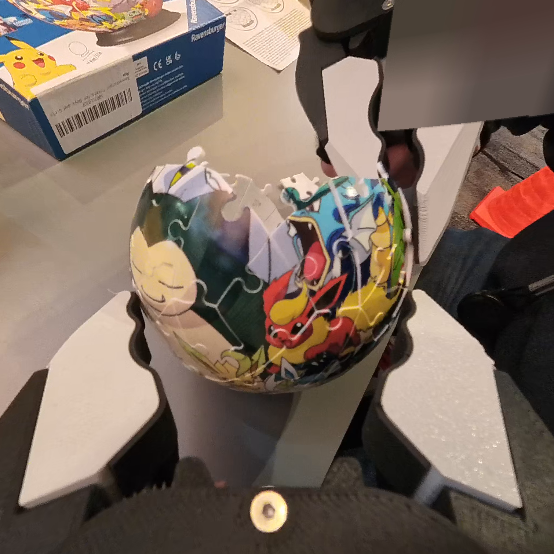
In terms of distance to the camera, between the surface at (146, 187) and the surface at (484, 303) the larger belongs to the surface at (484, 303).
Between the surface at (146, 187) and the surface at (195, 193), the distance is twenty-five millimetres.
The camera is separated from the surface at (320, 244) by ninety-two millimetres.
